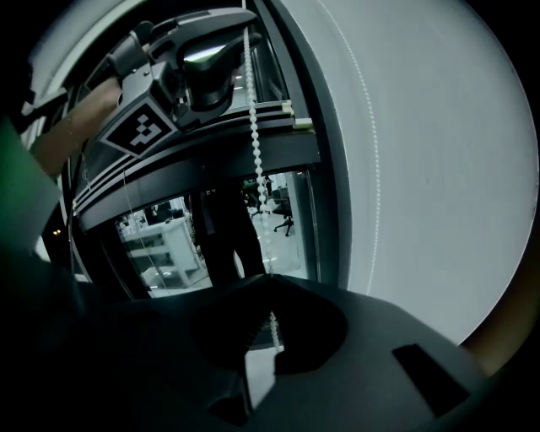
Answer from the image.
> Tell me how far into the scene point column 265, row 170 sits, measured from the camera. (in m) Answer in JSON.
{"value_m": 0.234}
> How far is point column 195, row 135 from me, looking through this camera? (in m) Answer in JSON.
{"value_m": 0.195}
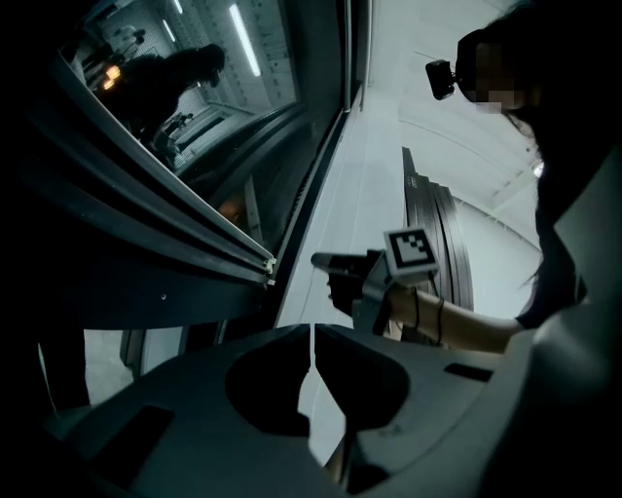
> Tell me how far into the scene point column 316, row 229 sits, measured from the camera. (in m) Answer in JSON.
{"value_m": 0.380}
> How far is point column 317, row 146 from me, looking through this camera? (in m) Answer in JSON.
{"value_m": 0.407}
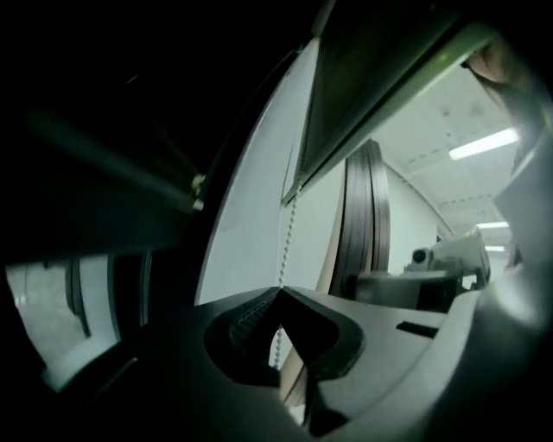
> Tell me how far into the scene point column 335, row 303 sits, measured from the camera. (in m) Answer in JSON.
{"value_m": 0.065}
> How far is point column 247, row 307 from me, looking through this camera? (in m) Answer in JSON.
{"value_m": 0.067}
